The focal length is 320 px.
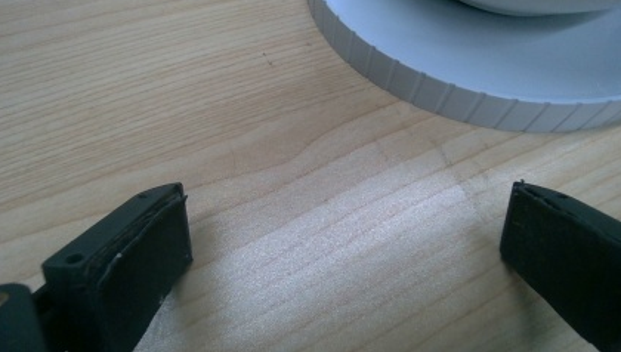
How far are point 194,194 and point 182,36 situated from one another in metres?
0.097

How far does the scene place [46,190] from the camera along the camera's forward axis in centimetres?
13.5

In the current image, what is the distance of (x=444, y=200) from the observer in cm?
13.8

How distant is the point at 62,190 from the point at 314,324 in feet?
0.388

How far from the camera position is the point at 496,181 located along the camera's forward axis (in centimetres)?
14.2

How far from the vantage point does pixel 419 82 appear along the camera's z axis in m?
0.147

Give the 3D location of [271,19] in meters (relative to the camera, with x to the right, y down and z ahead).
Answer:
(-0.023, -0.090, 0.184)

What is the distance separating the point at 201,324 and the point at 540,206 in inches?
4.46

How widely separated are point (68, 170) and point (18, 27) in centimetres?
10.4

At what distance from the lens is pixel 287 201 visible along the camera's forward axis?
0.445 ft

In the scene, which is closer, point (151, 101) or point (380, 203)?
point (380, 203)

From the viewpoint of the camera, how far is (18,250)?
0.124m

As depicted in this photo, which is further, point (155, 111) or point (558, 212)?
point (155, 111)

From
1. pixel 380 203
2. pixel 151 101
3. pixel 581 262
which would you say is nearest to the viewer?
pixel 581 262

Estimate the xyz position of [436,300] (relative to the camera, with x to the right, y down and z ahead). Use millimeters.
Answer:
(47, 47, 119)

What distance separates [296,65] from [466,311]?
13.6cm

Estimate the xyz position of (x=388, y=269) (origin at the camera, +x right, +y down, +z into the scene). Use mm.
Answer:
(30, 36, 124)

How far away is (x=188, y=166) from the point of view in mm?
142

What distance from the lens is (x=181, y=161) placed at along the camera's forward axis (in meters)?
0.142

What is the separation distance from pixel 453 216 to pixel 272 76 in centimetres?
10.9

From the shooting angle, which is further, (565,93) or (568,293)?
(565,93)

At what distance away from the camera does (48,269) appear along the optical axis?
5.6cm

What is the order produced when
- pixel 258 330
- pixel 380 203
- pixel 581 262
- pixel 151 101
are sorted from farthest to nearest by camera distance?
pixel 151 101
pixel 380 203
pixel 258 330
pixel 581 262
